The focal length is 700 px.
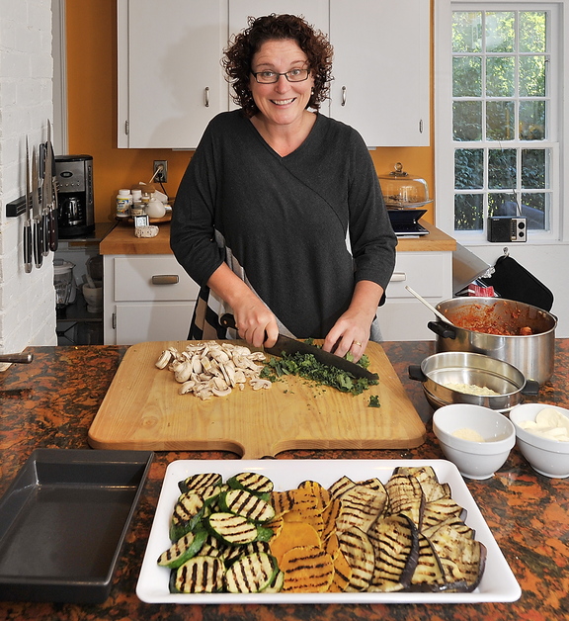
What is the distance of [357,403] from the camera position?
56.3 inches

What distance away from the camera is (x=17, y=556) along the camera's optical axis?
96 cm

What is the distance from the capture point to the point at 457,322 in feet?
5.57

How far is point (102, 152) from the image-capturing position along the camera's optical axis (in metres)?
3.64

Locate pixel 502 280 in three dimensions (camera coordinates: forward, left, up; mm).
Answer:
(3602, -1118, 155)

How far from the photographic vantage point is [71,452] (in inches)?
45.1

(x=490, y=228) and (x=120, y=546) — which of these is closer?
(x=120, y=546)

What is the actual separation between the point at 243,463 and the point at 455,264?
2.44 meters

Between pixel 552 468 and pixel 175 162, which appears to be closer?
pixel 552 468

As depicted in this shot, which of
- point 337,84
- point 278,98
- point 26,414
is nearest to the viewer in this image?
point 26,414

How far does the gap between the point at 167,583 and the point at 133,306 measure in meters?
2.34

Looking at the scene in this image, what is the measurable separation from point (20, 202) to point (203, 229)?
0.51 meters

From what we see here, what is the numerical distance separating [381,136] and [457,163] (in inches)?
25.5

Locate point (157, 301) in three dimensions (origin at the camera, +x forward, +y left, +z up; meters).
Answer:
(3.13, 0.57, 0.04)

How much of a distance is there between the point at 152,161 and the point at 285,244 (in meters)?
1.91

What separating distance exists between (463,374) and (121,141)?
234 centimetres

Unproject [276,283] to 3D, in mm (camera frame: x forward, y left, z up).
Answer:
(2006, 24, 78)

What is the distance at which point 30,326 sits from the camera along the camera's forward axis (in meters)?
1.94

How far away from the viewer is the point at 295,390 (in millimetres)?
1494

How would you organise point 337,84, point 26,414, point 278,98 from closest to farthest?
1. point 26,414
2. point 278,98
3. point 337,84

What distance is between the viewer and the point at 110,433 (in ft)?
4.26

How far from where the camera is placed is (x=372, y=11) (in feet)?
10.7

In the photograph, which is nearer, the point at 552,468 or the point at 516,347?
the point at 552,468
